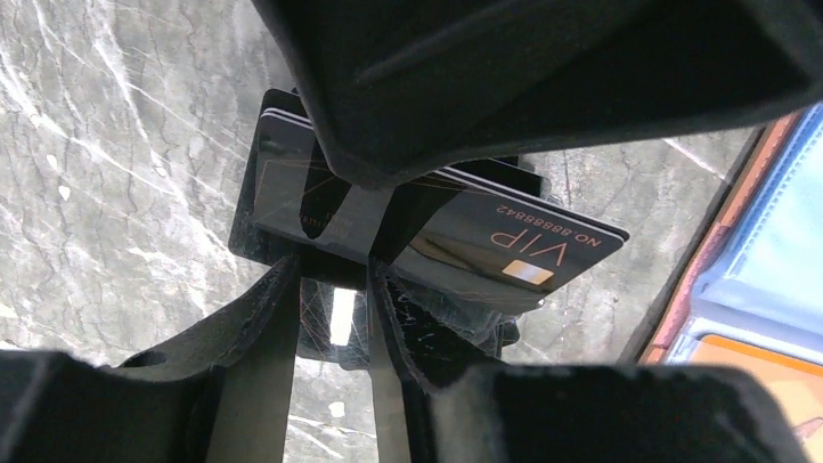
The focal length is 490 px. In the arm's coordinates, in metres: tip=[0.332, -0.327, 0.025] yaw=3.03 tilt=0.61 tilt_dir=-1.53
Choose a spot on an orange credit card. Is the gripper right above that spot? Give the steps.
Orange credit card: at (799, 382)
Spot straight below the gripper: (334, 263)
Gap right in the image ≈ 0.147 m
Gap up in the image ≈ -0.035 m
Image right, in the arm's axes = (cos(yaw), sin(yaw)) = (cos(3.03), sin(3.03)) = (-0.994, 0.111)
Image up, in the arm's axes = (-sin(yaw), cos(yaw)) = (-0.111, -0.994)
Move = gap right · image right + gap up · image up = 0.147 · (-0.994, 0.111) + (-0.035) · (-0.111, -0.994) = (-0.142, 0.051) m
New position = tip + move = (0.332, -0.327) + (-0.142, 0.051) = (0.190, -0.276) m
Distance to move = √((-0.142)² + 0.051²) = 0.151 m
Lined up (within 0.02 m)? 0.151 ≥ 0.02, so no
